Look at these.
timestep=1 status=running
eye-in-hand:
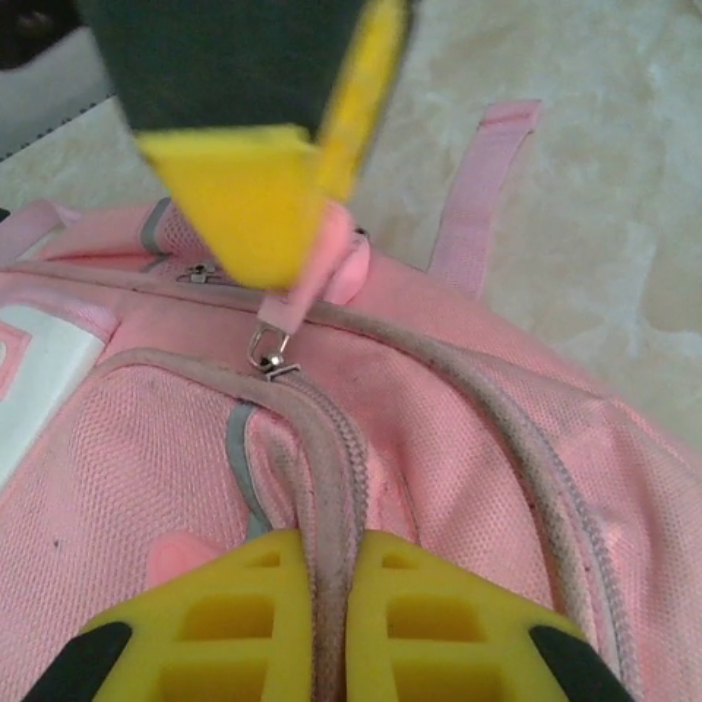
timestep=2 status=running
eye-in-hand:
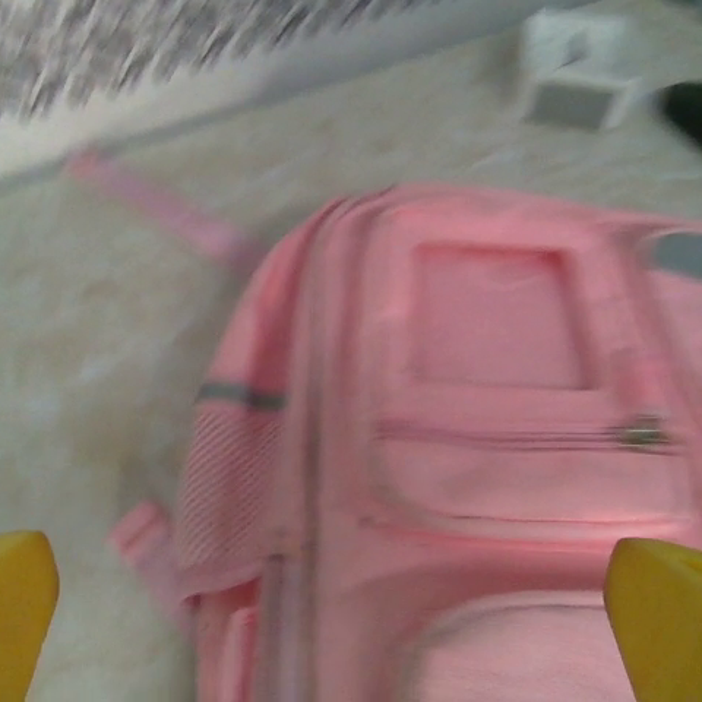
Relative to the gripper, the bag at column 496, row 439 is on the right.
